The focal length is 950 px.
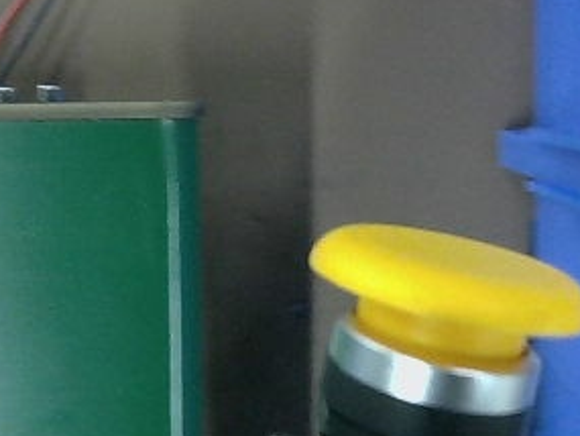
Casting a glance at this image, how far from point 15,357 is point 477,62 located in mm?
192

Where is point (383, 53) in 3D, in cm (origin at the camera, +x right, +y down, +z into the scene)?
(3.5, -6.0, 34.9)

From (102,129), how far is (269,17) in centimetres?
9.1

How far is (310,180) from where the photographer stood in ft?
1.166

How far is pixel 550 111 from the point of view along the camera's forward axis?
12.70 inches

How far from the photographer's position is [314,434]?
36.9 cm

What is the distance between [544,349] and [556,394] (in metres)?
0.022

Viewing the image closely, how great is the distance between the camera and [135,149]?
0.287 metres

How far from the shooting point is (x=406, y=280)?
0.431 feet

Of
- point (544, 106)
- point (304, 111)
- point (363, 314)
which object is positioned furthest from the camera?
point (304, 111)

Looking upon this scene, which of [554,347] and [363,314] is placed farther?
[554,347]

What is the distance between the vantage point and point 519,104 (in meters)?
0.352

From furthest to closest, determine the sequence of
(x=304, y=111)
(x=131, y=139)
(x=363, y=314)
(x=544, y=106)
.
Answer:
(x=304, y=111) → (x=544, y=106) → (x=131, y=139) → (x=363, y=314)

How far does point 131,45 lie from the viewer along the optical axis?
34.9 centimetres

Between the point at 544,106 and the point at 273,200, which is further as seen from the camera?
the point at 273,200

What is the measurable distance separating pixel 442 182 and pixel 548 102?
1.99 inches

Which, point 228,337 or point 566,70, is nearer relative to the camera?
point 566,70

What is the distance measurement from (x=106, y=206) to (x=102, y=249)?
0.044 ft

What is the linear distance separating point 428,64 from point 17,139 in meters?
0.151

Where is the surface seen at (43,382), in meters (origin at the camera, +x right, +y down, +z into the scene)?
(-0.077, 0.051, 0.297)

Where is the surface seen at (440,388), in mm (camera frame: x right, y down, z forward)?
(20, 23, 128)

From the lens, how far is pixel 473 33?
0.348 meters

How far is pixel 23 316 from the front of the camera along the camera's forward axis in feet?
0.966
